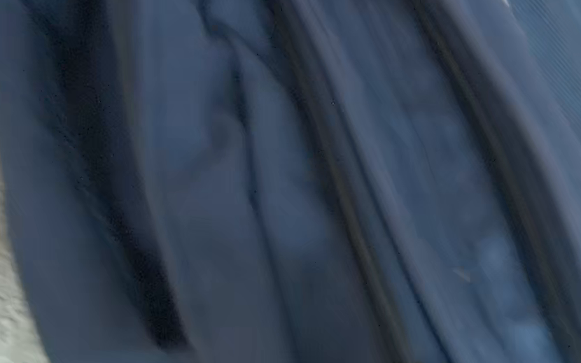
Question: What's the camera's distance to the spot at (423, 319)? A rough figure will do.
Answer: 4 inches, roughly.

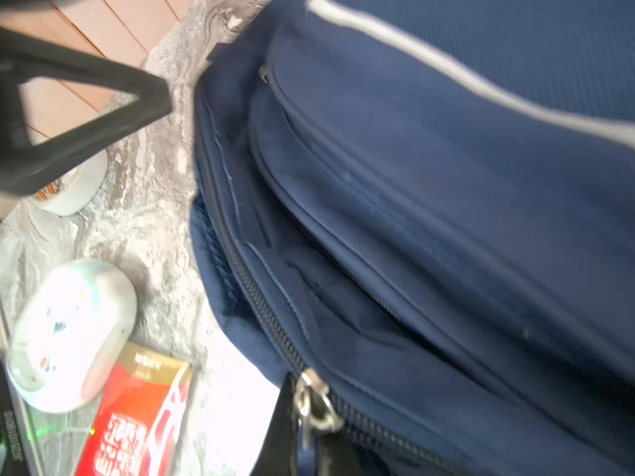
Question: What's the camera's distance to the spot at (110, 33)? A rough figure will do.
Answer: 14 inches, roughly.

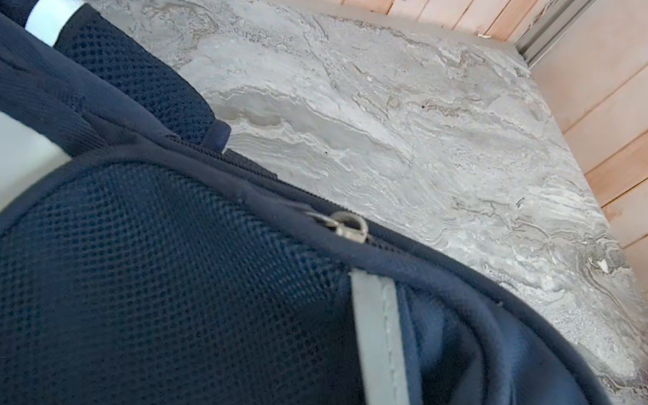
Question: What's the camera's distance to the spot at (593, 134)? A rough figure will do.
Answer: 26 inches, roughly.

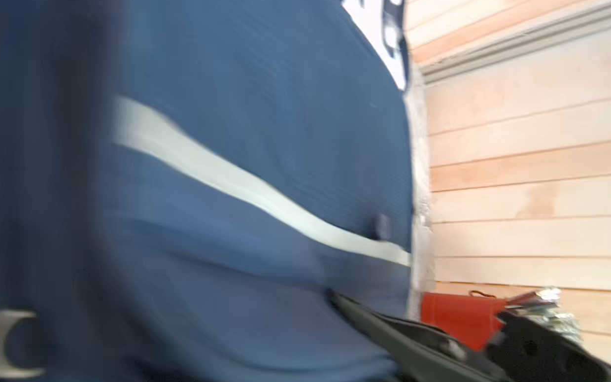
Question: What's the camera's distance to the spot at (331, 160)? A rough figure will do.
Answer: 6 inches, roughly.

